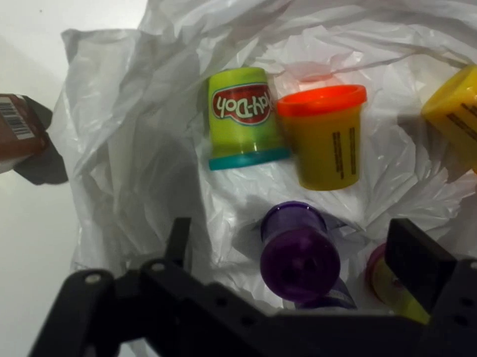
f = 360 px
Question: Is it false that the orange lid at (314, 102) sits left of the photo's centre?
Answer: yes

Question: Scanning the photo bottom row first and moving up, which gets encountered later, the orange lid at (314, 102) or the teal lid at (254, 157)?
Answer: the orange lid

